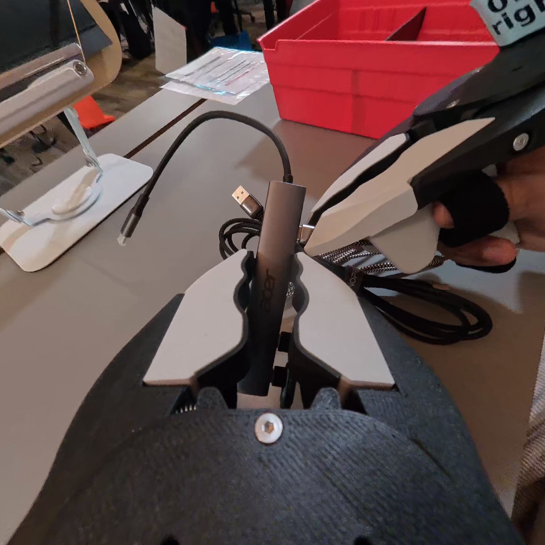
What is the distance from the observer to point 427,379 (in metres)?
0.063

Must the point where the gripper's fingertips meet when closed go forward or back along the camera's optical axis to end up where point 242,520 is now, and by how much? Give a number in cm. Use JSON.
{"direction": "back", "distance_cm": 10.6}

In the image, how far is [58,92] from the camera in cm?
23.7

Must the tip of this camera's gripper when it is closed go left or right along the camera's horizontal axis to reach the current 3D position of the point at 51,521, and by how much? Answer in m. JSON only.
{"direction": "left", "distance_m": 0.038}

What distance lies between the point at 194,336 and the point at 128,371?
2.0 cm

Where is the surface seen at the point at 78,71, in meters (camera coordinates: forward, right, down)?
(0.245, -0.208, -0.215)

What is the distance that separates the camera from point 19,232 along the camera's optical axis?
0.348 meters

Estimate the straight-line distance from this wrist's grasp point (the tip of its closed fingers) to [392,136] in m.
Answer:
0.109

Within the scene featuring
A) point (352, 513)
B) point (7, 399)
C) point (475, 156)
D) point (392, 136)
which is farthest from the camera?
point (7, 399)

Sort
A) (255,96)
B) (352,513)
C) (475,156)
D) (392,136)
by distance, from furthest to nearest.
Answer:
(255,96) → (392,136) → (475,156) → (352,513)

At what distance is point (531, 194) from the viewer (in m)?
0.109

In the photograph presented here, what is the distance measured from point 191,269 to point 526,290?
307 millimetres

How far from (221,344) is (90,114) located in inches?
126.22

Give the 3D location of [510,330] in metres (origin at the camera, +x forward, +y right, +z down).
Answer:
(0.173, 0.180, 0.044)

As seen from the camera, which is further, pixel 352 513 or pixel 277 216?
pixel 277 216

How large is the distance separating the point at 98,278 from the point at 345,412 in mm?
318

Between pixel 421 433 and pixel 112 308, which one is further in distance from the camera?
pixel 112 308

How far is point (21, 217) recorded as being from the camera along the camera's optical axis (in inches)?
13.34

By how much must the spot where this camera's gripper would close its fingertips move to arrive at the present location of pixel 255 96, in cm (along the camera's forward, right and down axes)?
(30.8, -3.2, -33.8)

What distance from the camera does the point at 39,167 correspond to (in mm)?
2135

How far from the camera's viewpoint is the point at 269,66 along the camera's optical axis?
323 mm

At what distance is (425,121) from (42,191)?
570 millimetres

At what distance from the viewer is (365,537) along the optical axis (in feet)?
0.121

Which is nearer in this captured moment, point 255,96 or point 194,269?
point 194,269

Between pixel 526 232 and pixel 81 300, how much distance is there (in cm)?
39.4

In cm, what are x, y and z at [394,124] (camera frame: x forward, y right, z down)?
(28.6, 15.2, -18.5)

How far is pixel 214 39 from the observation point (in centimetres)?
216.7
